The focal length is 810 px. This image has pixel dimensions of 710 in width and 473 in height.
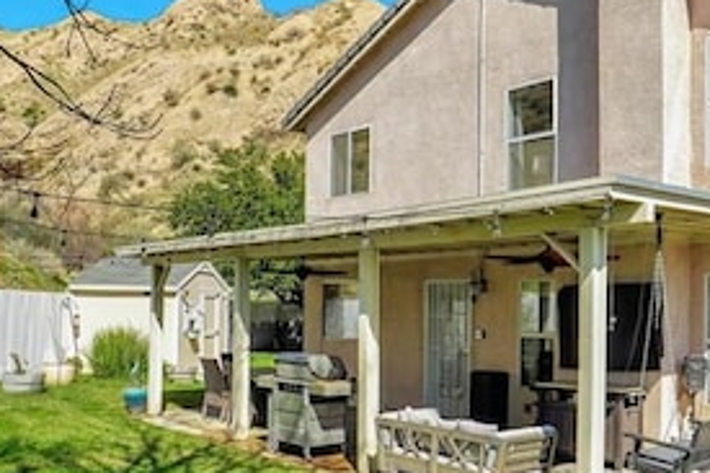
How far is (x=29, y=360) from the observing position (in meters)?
21.1

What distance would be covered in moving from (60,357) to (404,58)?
12.7 m

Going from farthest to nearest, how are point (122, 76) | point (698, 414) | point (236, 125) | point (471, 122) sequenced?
point (236, 125) → point (471, 122) → point (698, 414) → point (122, 76)

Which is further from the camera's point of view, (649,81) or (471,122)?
(471,122)

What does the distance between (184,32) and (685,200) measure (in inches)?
180

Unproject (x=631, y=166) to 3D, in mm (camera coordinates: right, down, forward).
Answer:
(3561, -882, 10251)

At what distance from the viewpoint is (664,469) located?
777 cm

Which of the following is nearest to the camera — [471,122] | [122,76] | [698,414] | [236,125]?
[122,76]

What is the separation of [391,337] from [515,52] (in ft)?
17.9

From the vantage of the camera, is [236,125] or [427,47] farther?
[236,125]

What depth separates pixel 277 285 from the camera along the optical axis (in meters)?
33.9

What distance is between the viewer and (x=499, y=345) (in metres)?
12.6

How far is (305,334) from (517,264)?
6.29m

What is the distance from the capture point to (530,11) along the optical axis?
1258 cm

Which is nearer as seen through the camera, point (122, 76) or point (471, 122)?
point (122, 76)

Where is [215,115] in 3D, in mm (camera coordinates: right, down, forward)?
(-9279, -8104, 55707)

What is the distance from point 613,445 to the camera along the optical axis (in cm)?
901

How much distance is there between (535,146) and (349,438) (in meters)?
5.26

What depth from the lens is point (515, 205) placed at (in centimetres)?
756

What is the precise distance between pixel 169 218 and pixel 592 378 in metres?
38.8

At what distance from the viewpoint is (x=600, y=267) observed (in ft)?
23.4

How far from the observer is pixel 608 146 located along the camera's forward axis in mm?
10572

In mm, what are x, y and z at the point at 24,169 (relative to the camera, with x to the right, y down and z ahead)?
(-1513, -302, 3837)
